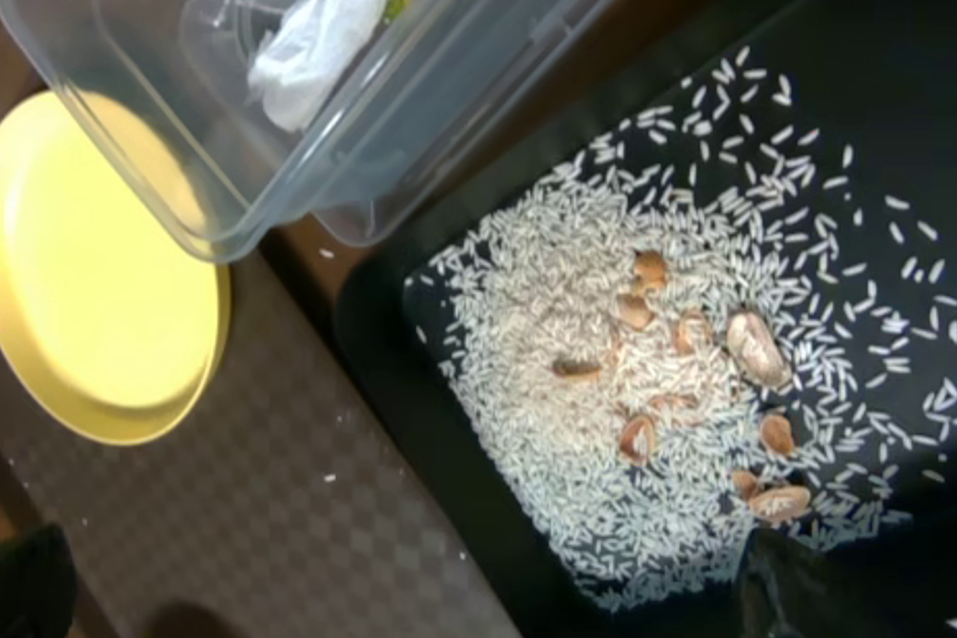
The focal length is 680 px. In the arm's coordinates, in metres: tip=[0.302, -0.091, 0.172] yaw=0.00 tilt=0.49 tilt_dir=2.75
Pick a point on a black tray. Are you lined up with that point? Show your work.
Black tray: at (891, 23)
Spot straight below the gripper: (610, 327)
Offset right in the picture ≈ 0.072 m
Offset up in the picture ≈ 0.099 m
Picture right, in the arm's axes = (cos(yaw), sin(yaw)) = (cos(0.00), sin(0.00)) = (1.000, 0.000)
Picture up, in the arm's axes = (-sin(yaw), cos(yaw)) = (0.000, 1.000)
Move = offset right * picture right + offset up * picture up = 0.072 * (1.000, 0.000) + 0.099 * (0.000, 1.000) = (0.072, 0.099) m
Target = tip + move = (0.302, -0.091) + (0.072, 0.099) = (0.374, 0.008) m
Length of the move = sqrt(0.072^2 + 0.099^2) = 0.122 m
Lined up (within 0.02 m)? 0.122 >= 0.02, so no
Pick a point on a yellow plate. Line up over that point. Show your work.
Yellow plate: at (104, 303)
Spot straight below the gripper: (610, 327)
Offset right in the picture ≈ -0.271 m
Offset up in the picture ≈ -0.017 m (measured in the arm's xy plane; from this camera angle, the point appears above the landing spot)
Picture right, in the arm's axes = (cos(yaw), sin(yaw)) = (cos(0.00), sin(0.00)) = (1.000, 0.000)
Picture up, in the arm's axes = (-sin(yaw), cos(yaw)) = (0.000, 1.000)
Move = offset right * picture right + offset up * picture up = -0.271 * (1.000, 0.000) + (-0.017) * (0.000, 1.000) = (-0.271, -0.017) m
Target = tip + move = (0.302, -0.091) + (-0.271, -0.017) = (0.031, -0.108) m
Length of the move = sqrt((-0.271)^2 + (-0.017)^2) = 0.272 m
Lined up before moving (within 0.02 m)? 0.272 >= 0.02, so no
